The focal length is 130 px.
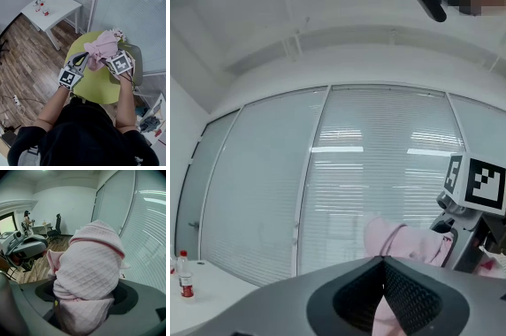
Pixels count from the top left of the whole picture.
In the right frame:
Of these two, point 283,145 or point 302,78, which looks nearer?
point 283,145

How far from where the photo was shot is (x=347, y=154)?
87.6cm

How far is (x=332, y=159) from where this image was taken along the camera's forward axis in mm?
886

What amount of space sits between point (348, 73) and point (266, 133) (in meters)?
0.97

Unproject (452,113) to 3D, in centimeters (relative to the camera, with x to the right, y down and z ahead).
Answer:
(90.6, -51.4, 83.4)

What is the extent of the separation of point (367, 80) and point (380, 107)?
385mm

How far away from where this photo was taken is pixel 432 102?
93.4 cm

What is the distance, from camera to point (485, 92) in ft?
2.90

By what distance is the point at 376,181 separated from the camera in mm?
745

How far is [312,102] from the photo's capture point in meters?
1.21

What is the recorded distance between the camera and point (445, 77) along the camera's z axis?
1.07m

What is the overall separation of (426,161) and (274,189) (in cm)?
100.8

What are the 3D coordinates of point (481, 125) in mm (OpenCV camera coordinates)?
(1178, -452, 719)

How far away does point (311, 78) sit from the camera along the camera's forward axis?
4.639 feet

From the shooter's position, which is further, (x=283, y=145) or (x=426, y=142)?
(x=283, y=145)

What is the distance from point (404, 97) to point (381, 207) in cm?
96.0
